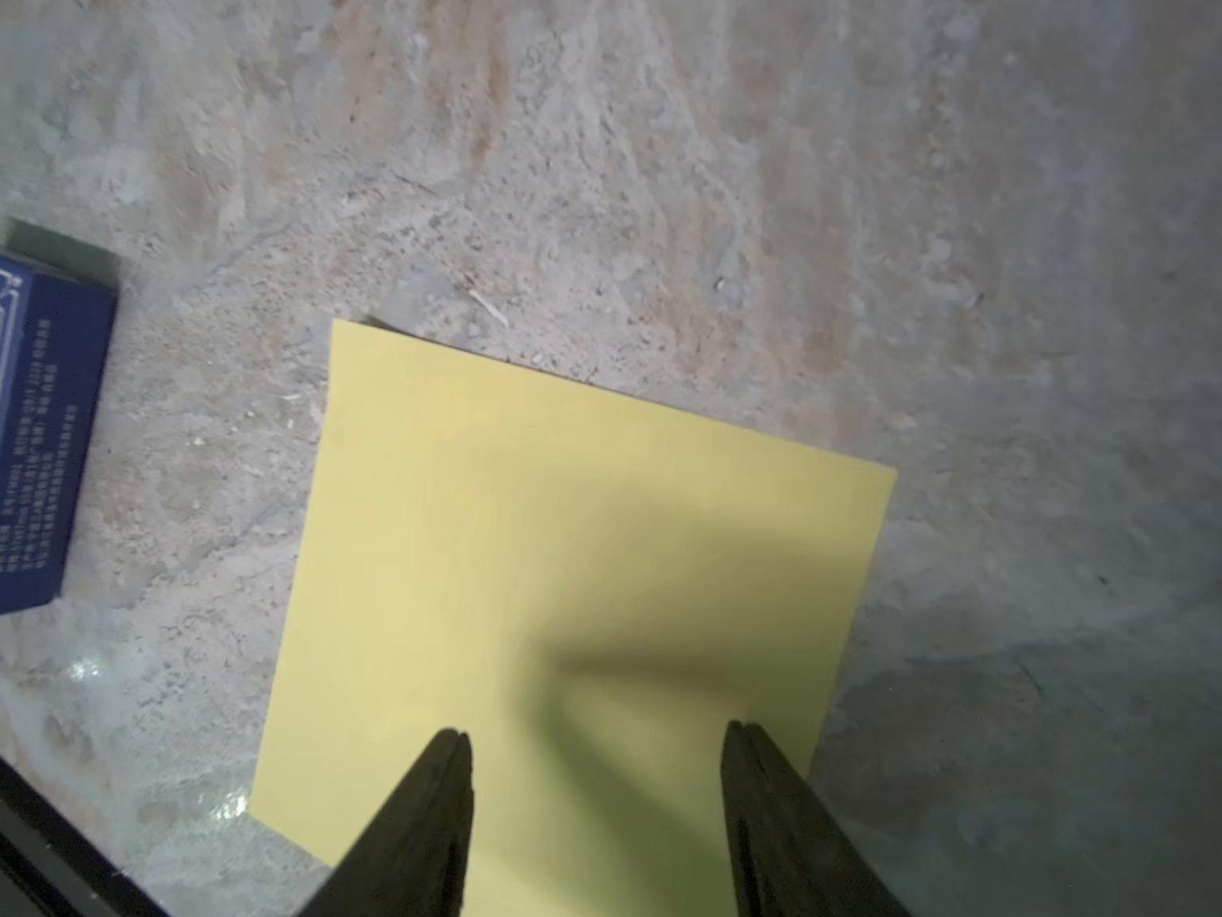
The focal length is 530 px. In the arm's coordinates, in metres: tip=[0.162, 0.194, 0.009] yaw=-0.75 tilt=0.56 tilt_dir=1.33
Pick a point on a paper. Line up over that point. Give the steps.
Paper: pixel (555, 530)
Going straight down, the gripper lands at: (608, 737)
Error right in the image ≈ -0.011 m
Error up in the image ≈ 0.039 m
Image right, in the arm's axes = (cos(yaw), sin(yaw)) = (cos(-0.75), sin(-0.75)) = (0.732, -0.682)
Image up, in the arm's axes = (-sin(yaw), cos(yaw)) = (0.682, 0.732)
Move = error right × image right + error up × image up = -0.011 × (0.732, -0.682) + 0.039 × (0.682, 0.732) = (0.019, 0.036) m
New position = tip + move = (0.162, 0.194) + (0.019, 0.036) = (0.181, 0.230) m
Distance to move = √(0.019² + 0.036²) = 0.041 m
Lined up already (within 0.02 m)? 0.041 ≥ 0.02, so no
